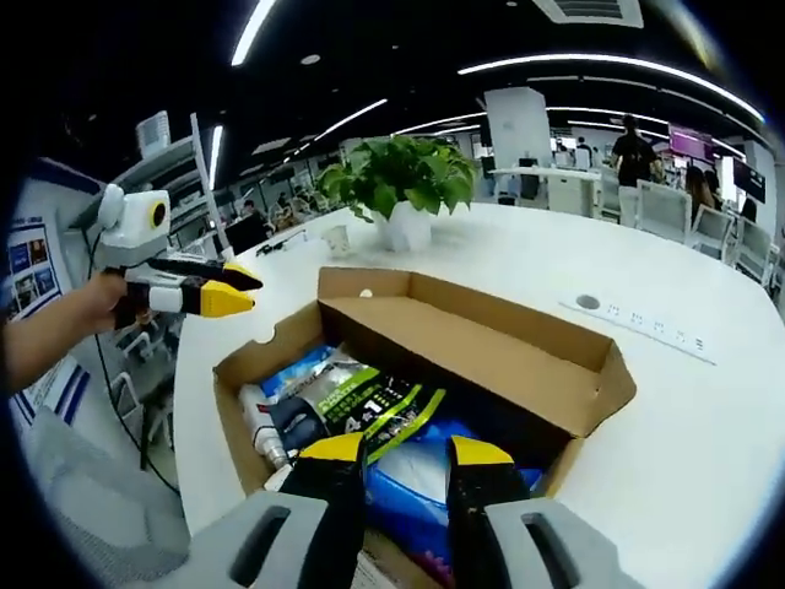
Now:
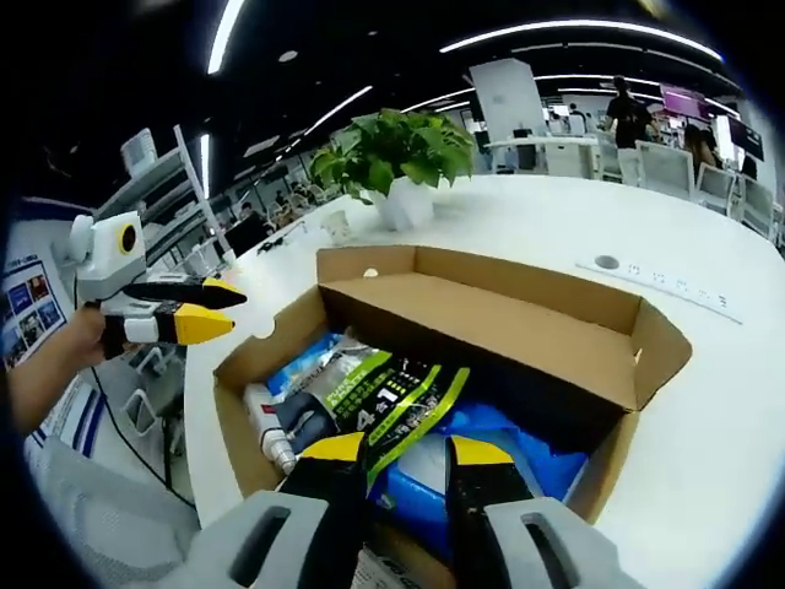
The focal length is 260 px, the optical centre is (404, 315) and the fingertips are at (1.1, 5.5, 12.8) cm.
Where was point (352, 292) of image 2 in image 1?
[348, 311]
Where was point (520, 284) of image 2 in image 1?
[503, 318]
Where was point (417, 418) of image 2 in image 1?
[397, 428]
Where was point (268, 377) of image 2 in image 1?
[263, 379]
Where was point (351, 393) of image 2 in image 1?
[341, 401]
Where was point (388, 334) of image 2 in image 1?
[377, 352]
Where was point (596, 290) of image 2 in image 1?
[571, 329]
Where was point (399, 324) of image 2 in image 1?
[388, 345]
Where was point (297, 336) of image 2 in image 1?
[294, 345]
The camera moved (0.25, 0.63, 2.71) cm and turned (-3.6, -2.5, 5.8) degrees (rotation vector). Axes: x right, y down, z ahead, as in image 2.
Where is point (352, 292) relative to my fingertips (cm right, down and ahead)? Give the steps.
In image 1: (348, 311)
Lens distortion: small
Without the rotation = (348, 311) rotated by (3.6, 2.5, -5.8) degrees = (359, 300)
Parallax in y = 300 - 292 = 8 px, too small to triangulate
Depth ≈ 23.2 cm
Right of the camera = (x - centre x) · depth / focal length = (352 - 404) · 23.2 / 260 = -4.6 cm
Down from the camera = (y - centre y) · depth / focal length = (292 - 315) · 23.2 / 260 = -2.1 cm
From the fingertips = (right, down, depth) - fingertips = (-4.6, -2.1, 23.2) - (1.1, 5.5, 12.8) = (-5.7, -7.6, 10.4) cm
Between the fingers? no
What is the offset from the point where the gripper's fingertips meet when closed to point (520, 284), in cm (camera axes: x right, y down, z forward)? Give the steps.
In image 1: (503, 318)
Lens distortion: small
Without the rotation = (503, 318) rotated by (3.6, 2.5, -5.8) degrees = (515, 291)
Parallax in y = 291 - 284 = 7 px, too small to triangulate
Depth ≈ 25.6 cm
Right of the camera ≈ 12.4 cm
Down from the camera ≈ -3.3 cm
From the fingertips = (right, down, depth) - fingertips = (12.4, -3.3, 25.6) - (1.1, 5.5, 12.8) = (11.3, -8.8, 12.8) cm
Between the fingers? no
